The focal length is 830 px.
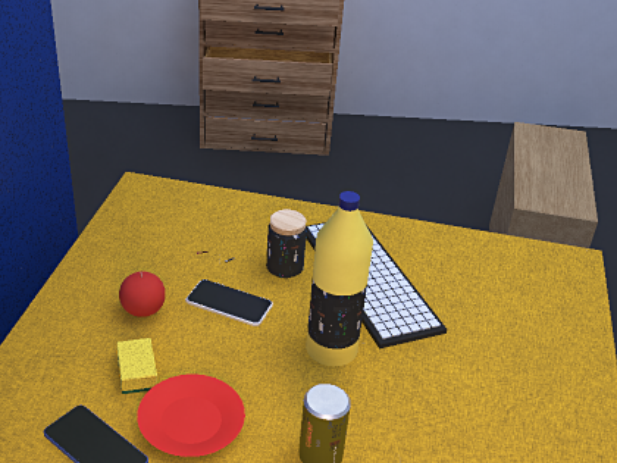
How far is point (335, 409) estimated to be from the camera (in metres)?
1.160

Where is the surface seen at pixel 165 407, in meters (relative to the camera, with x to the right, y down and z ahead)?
(-0.224, 0.276, 1.289)

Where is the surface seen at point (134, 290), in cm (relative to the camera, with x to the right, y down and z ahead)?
(-29.9, 10.1, 141.3)

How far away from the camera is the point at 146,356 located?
133.4 centimetres

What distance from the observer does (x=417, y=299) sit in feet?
5.017

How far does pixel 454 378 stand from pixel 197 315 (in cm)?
45.4

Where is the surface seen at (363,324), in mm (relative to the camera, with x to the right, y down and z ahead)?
(96, 164, 1483)

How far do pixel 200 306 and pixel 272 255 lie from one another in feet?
0.553

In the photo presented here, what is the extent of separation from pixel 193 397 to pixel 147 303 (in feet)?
0.652

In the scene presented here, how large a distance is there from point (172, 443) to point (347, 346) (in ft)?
1.083

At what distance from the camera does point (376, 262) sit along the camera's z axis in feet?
5.278

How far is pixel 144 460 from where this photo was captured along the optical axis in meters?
1.200

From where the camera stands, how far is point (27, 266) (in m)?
1.745

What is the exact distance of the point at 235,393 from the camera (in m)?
1.307

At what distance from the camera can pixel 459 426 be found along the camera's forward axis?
51.72 inches

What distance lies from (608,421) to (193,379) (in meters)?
0.658

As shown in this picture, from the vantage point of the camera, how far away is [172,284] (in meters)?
1.537
